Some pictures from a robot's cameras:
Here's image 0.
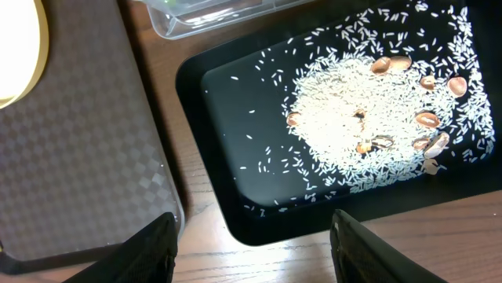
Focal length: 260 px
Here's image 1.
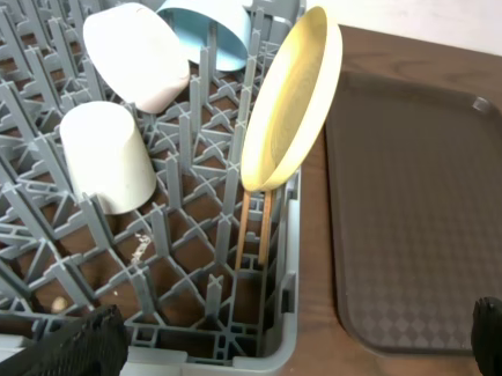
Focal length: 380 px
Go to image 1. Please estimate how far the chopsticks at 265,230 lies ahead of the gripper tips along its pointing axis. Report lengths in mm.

260 millimetres

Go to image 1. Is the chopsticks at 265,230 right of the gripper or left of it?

left

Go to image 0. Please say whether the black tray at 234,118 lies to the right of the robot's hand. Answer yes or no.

no

